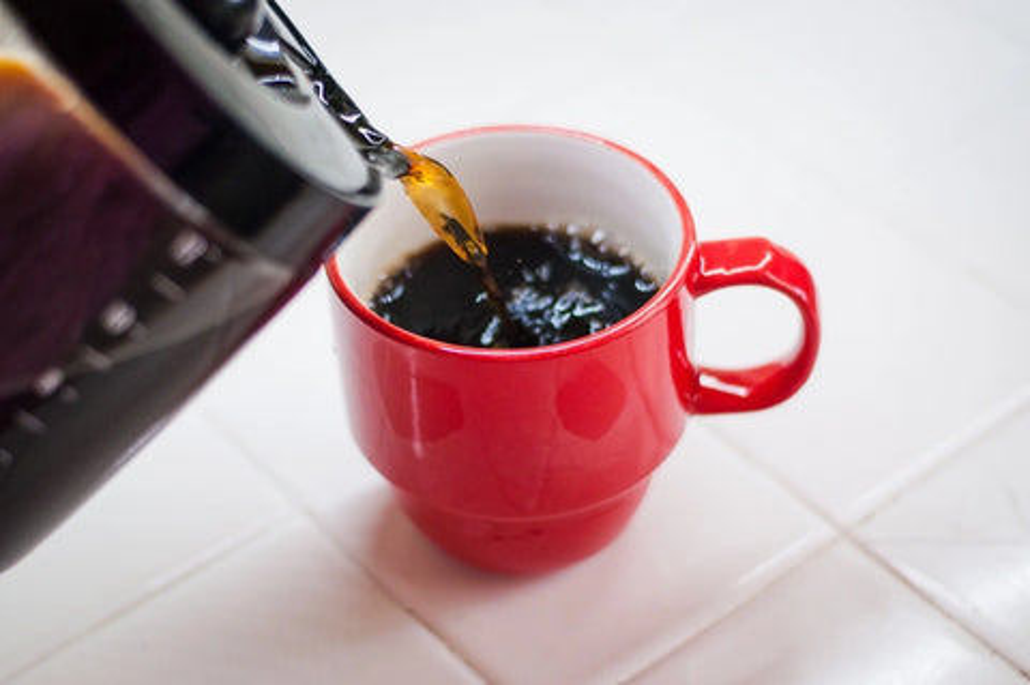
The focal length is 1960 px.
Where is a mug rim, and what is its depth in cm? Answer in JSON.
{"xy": [552, 348], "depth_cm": 44.6}
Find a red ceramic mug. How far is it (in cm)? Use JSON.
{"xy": [567, 398], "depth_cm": 45.3}
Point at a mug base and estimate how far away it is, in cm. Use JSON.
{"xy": [524, 533], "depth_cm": 48.8}
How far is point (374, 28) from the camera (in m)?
0.71
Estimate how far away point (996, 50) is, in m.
0.68
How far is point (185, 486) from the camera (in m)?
0.54
